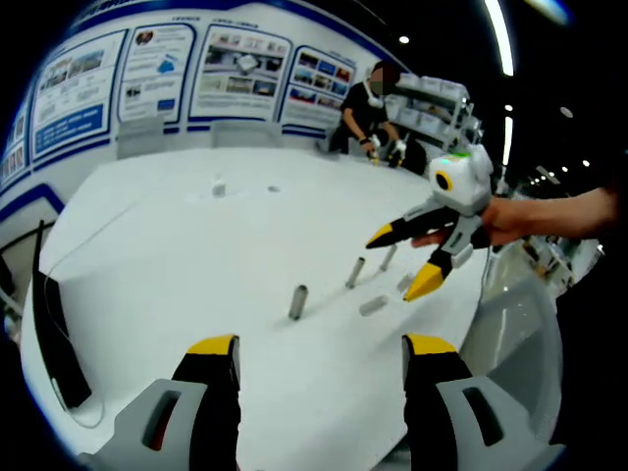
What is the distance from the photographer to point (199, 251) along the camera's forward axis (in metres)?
0.31

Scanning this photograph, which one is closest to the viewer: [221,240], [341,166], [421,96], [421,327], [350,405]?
[350,405]

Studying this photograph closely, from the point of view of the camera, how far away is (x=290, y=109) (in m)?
2.08

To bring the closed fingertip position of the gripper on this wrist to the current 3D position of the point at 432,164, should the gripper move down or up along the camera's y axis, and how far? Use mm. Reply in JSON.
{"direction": "up", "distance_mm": 153}

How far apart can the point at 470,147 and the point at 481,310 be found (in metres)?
0.38

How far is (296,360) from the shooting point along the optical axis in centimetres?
21.1

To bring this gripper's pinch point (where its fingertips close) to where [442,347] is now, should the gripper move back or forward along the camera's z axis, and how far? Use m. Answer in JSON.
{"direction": "back", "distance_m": 0.037}

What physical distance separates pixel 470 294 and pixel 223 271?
527 mm

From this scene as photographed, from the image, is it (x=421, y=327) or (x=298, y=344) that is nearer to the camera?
(x=298, y=344)

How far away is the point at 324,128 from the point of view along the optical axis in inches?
98.50

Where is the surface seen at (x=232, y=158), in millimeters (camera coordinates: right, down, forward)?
(-364, -350, 789)

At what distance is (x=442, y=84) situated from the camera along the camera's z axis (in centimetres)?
168.2

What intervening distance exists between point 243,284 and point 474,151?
350mm

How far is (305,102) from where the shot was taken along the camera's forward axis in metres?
2.11

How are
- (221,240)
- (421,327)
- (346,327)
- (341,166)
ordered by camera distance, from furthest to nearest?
(341,166) → (221,240) → (421,327) → (346,327)

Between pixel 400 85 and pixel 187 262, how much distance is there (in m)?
3.00

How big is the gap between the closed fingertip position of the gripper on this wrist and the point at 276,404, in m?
0.13

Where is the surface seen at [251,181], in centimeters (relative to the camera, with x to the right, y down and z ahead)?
(-20.5, -18.6, 61.2)

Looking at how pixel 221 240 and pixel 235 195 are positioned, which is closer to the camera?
pixel 221 240

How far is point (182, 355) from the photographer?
17.0 cm

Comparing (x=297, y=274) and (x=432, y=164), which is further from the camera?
(x=297, y=274)

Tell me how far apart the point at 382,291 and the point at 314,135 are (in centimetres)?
260.5

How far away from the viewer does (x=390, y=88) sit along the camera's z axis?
1187 millimetres

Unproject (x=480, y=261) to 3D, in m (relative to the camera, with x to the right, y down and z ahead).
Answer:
(0.567, 0.074, 0.560)

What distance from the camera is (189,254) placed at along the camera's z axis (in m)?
0.30

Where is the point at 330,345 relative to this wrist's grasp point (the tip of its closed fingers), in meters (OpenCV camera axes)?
(0.013, 0.074, 0.122)

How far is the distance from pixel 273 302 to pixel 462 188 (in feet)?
0.92
